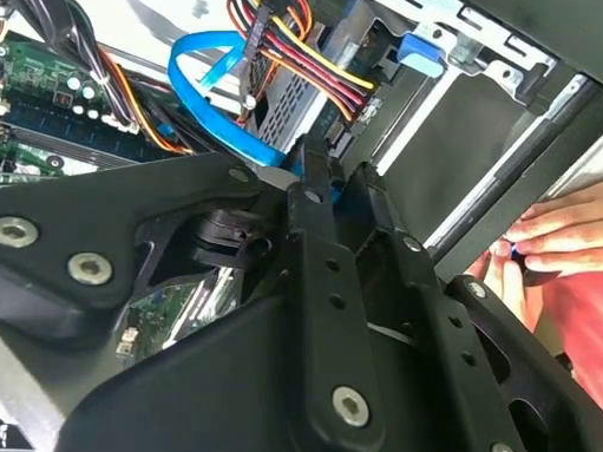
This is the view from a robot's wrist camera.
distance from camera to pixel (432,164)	268 mm
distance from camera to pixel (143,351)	449 mm
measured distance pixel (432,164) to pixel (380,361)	199 mm
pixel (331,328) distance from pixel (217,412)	22 mm
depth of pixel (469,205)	212 mm
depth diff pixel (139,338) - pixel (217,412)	387 mm
